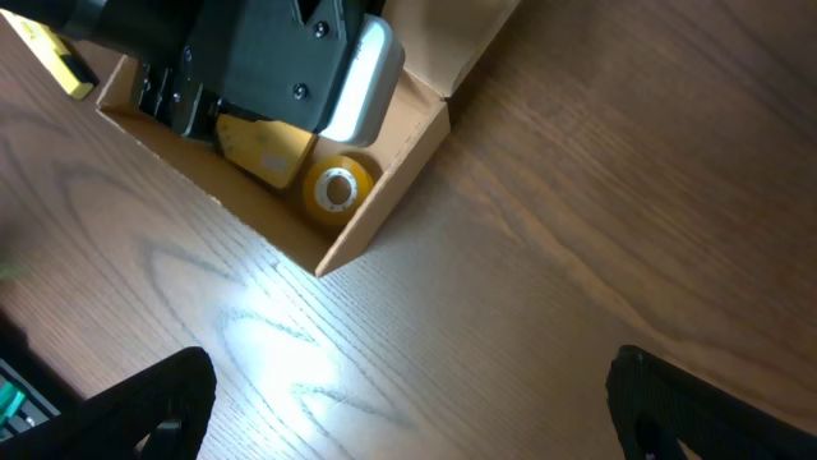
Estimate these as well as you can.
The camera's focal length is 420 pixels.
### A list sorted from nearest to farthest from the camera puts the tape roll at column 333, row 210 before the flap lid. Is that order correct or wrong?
Wrong

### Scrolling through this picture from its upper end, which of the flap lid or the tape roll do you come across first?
The flap lid

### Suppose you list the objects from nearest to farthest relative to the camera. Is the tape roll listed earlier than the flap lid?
No

